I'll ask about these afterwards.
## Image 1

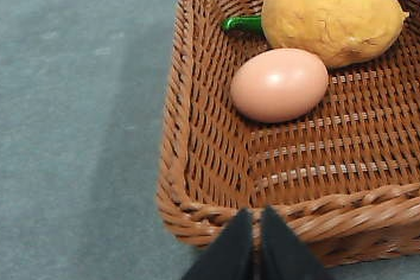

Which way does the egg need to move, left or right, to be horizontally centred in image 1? left
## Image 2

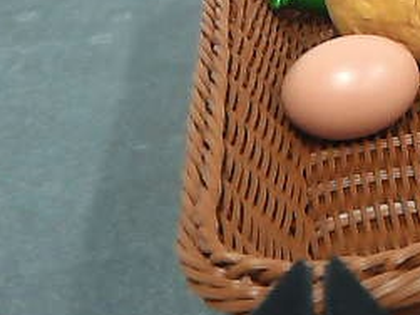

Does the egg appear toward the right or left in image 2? right
